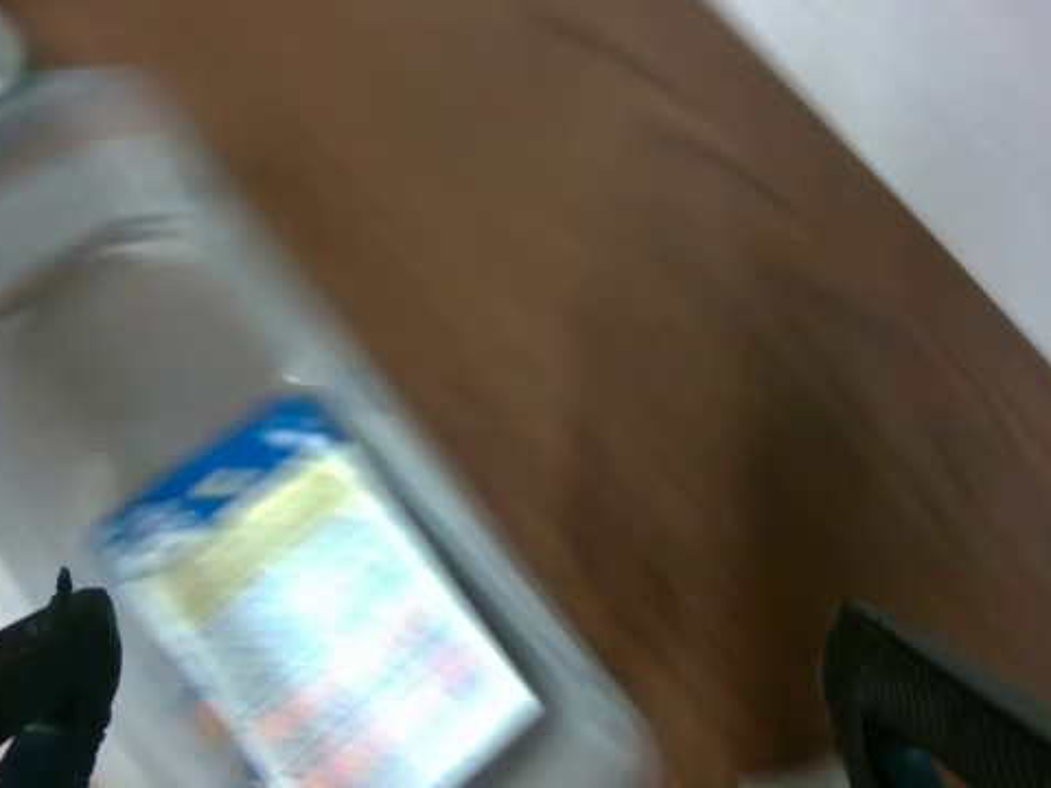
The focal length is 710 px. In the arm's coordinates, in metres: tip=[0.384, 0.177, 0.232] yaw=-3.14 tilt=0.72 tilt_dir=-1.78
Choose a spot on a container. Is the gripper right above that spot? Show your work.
Container: at (49, 314)
Spot straight below the gripper: (379, 609)
Gap right in the image ≈ -0.155 m
Gap up in the image ≈ 0.127 m
Image right, in the arm's axes = (cos(yaw), sin(yaw)) = (cos(-3.14), sin(-3.14)) = (-1.000, -0.002)
Image up, in the arm's axes = (-sin(yaw), cos(yaw)) = (0.002, -1.000)
Move = gap right × image right + gap up × image up = -0.155 × (-1.000, -0.002) + 0.127 × (0.002, -1.000) = (0.155, -0.127) m
Target = tip + move = (0.384, 0.177) + (0.155, -0.127) = (0.539, 0.050) m
Distance to move = √(0.155² + (-0.127)²) = 0.200 m
Lined up (within 0.02 m)? 0.200 ≥ 0.02, so no
